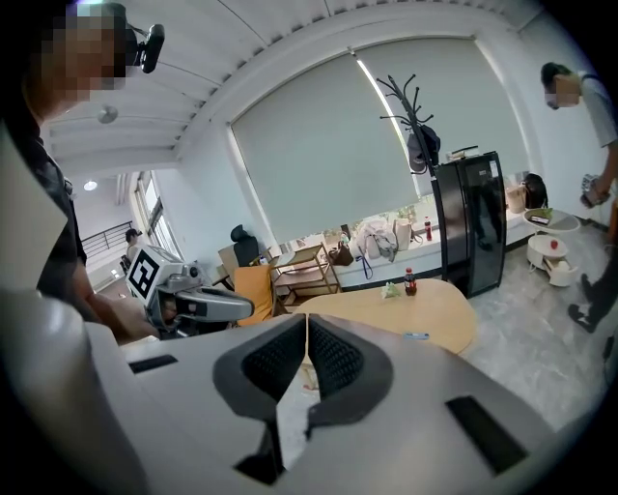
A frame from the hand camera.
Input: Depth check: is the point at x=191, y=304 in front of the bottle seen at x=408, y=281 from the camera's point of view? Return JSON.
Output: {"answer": true}
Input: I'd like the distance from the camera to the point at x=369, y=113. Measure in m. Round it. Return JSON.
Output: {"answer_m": 1.07}
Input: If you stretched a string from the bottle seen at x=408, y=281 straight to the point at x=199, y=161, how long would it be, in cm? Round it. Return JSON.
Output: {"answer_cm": 271}
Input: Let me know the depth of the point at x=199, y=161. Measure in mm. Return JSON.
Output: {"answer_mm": 1648}
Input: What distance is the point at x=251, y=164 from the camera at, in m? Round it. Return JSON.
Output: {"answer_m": 1.66}
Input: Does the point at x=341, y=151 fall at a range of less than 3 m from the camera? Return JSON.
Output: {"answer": true}
